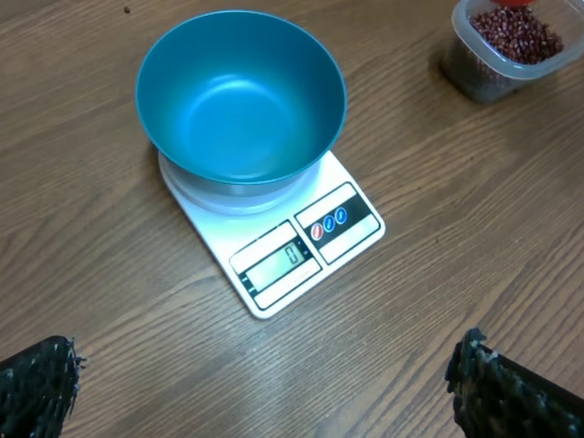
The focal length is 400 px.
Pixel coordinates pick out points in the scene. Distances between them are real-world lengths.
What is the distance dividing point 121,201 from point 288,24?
22.1 cm

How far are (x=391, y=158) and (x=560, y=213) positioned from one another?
0.191 m

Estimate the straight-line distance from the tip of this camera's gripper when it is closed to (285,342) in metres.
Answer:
0.260

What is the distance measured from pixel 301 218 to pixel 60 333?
0.229 m

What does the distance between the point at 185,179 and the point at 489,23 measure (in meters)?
0.395

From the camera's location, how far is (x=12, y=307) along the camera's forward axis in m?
0.320

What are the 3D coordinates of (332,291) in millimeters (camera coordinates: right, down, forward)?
(37, 67, 367)

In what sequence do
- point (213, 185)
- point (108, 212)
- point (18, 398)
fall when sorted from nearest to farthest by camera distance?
point (18, 398), point (213, 185), point (108, 212)

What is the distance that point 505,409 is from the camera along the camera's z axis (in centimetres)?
8.1

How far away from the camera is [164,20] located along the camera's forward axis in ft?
1.493

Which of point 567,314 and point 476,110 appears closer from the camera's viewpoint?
point 567,314

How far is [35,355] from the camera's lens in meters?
0.078

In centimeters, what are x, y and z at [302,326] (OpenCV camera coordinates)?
(0.9, 9.5, 35.1)

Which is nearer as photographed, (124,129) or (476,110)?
(124,129)

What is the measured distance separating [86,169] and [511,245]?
0.432 meters

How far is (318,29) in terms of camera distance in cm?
48.3

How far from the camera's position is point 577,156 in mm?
469

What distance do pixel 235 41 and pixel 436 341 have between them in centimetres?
32.7

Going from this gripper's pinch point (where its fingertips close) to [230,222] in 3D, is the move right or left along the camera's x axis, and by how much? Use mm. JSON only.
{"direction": "left", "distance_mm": 49}

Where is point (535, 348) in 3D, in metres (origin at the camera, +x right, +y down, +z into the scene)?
(0.227, 0.121, 0.378)

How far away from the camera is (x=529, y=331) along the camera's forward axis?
0.383 meters

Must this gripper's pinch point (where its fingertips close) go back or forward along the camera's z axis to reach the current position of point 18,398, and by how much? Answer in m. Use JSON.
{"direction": "back", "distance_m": 0.022}

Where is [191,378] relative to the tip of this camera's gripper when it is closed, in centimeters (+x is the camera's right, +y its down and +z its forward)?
(-7.7, 9.9, 22.7)

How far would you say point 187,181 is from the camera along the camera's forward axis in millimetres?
327

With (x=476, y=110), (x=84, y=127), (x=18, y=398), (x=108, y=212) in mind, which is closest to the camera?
(x=18, y=398)

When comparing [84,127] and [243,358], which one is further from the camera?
[84,127]

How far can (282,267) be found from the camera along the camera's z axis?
1.148ft
